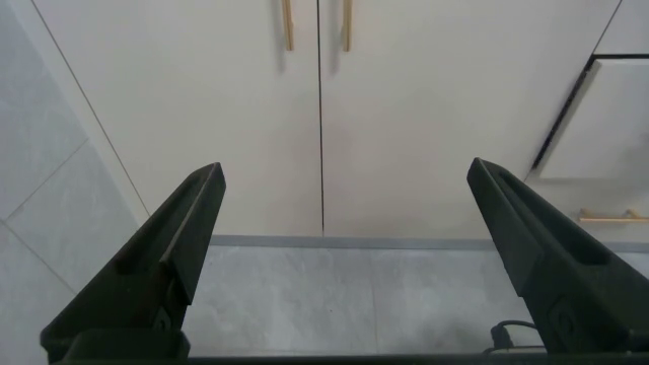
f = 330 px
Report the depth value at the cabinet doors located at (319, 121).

Around 52.2 centimetres

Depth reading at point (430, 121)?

Around 52.3 centimetres

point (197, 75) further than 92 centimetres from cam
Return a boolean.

False

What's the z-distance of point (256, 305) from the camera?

Around 70.3 centimetres

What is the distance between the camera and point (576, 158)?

Around 57.4 centimetres

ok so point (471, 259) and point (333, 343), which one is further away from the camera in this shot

Point (471, 259)

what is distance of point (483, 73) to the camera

Around 46.9 centimetres

